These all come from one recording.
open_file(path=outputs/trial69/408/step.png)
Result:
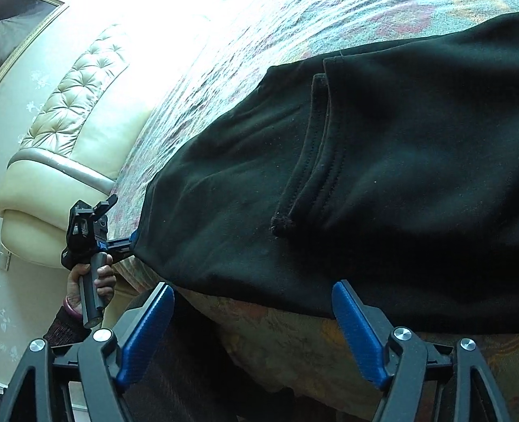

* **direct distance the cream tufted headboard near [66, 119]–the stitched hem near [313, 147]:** 1242 millimetres
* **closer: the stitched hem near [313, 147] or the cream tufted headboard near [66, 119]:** The stitched hem
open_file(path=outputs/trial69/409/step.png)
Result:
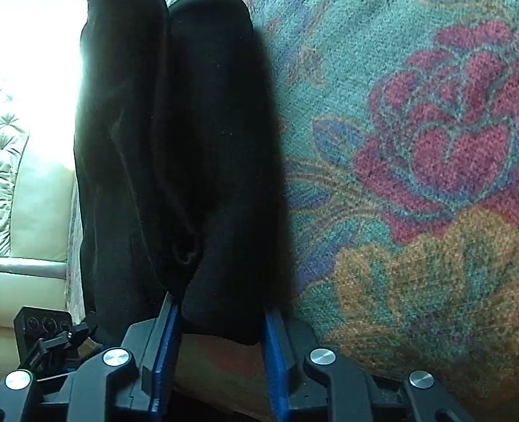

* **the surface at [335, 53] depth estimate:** 105 millimetres
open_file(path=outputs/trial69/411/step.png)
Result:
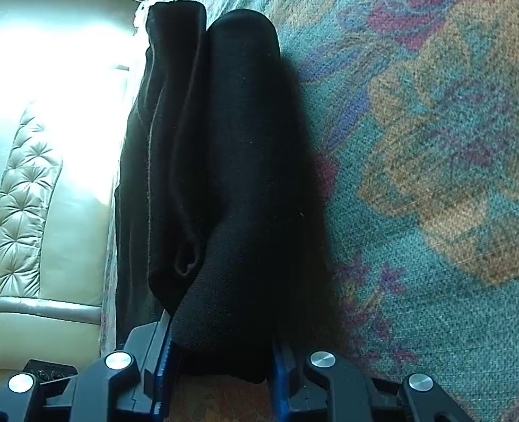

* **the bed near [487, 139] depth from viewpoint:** 63 millimetres
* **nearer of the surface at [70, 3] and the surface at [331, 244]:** The surface at [331, 244]
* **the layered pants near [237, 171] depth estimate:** 107 millimetres
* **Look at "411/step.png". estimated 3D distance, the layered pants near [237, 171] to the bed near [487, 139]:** 77 millimetres
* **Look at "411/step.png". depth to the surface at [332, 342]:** 105 millimetres
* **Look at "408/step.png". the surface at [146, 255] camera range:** 324 millimetres
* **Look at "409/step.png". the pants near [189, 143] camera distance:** 121 millimetres
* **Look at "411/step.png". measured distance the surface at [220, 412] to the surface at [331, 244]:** 137 millimetres
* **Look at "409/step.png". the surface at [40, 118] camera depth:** 1323 millimetres
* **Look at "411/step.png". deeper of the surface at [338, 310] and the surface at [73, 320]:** The surface at [73, 320]
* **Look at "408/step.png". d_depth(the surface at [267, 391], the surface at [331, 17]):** 59 millimetres
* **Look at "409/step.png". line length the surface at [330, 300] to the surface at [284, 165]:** 53 millimetres
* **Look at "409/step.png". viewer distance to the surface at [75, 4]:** 1719 millimetres
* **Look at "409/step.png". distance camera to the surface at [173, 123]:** 119 millimetres
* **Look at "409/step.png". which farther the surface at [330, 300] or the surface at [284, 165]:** The surface at [284, 165]
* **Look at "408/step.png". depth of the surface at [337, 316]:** 106 millimetres
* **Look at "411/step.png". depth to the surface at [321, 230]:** 121 millimetres
